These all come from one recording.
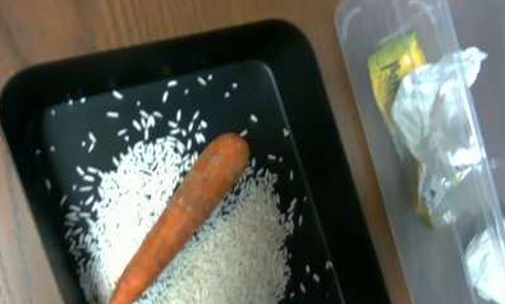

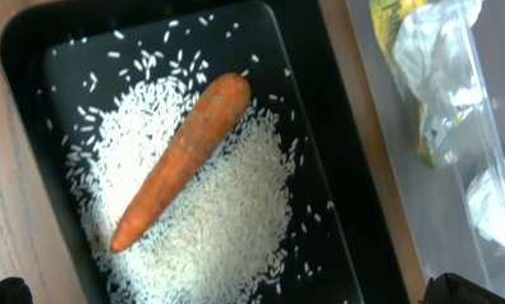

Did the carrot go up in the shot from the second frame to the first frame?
no

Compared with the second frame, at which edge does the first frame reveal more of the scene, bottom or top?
top

